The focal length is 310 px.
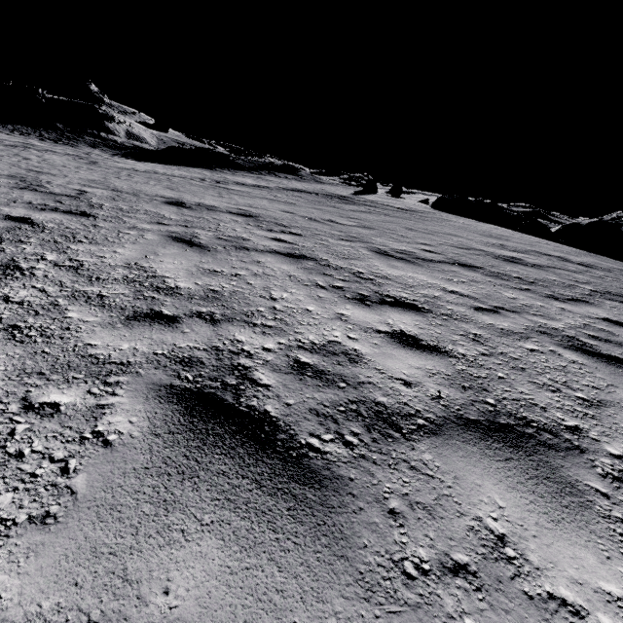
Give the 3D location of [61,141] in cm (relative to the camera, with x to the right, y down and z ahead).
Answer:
(-2728, -1856, 3403)

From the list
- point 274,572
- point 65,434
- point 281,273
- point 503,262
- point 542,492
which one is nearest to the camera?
point 274,572

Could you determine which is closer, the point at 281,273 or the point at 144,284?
the point at 144,284

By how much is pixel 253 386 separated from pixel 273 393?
138 millimetres

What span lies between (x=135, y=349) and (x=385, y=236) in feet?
27.8

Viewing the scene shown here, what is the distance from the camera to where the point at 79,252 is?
3.78 metres

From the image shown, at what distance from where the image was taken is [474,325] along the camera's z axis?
371 cm

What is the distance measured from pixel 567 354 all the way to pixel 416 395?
2.31 m

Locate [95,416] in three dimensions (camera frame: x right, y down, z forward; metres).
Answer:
(-1.11, 0.54, 1.60)

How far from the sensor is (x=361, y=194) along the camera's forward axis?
87.7 ft

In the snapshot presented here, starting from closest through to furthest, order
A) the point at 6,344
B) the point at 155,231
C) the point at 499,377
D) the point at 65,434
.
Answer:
the point at 65,434 < the point at 6,344 < the point at 499,377 < the point at 155,231

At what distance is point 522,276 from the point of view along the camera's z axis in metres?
6.89

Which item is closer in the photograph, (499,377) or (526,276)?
(499,377)

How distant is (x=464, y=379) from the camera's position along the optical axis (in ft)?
8.32

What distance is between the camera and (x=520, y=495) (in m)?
1.58

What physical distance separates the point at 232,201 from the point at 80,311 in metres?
9.57

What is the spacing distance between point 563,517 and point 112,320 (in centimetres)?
310

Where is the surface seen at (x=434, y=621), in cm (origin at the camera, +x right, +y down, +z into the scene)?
(42, 105, 105)

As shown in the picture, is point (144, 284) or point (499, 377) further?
point (144, 284)

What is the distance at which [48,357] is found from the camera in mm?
1948

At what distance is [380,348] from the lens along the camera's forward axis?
2791mm

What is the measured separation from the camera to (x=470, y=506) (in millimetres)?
1473

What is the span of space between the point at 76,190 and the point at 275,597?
993 centimetres
